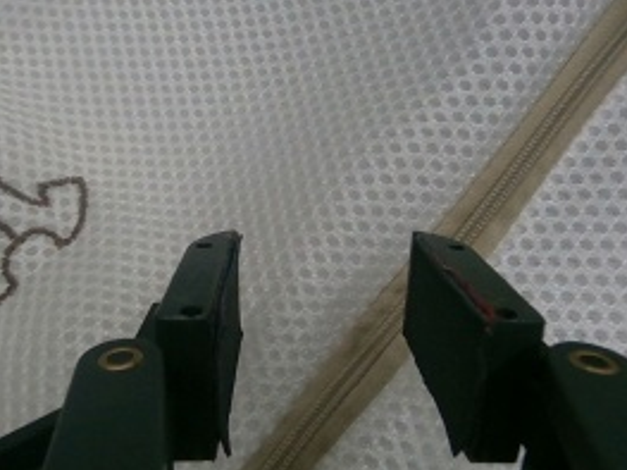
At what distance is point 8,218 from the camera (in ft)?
0.446

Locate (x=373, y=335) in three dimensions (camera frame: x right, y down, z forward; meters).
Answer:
(0.013, 0.022, 0.116)

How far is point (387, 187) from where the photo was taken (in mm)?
130

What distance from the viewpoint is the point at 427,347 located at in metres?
0.092

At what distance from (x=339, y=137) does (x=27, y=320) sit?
9.3cm

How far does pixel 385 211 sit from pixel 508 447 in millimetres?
64

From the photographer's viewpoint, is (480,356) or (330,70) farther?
(330,70)

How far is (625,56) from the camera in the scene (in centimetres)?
13.6

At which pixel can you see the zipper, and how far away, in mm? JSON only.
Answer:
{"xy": [485, 199], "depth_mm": 130}

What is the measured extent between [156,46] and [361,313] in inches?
4.32

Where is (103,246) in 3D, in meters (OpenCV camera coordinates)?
(-0.055, 0.003, 0.133)

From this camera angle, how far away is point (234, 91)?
16.4cm

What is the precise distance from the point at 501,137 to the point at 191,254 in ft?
0.273

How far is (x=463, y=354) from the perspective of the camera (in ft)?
0.260

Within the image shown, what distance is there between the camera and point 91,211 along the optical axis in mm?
140

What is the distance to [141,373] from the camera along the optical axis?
2.51 inches

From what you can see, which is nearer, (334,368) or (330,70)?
(334,368)

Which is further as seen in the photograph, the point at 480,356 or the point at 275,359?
the point at 275,359
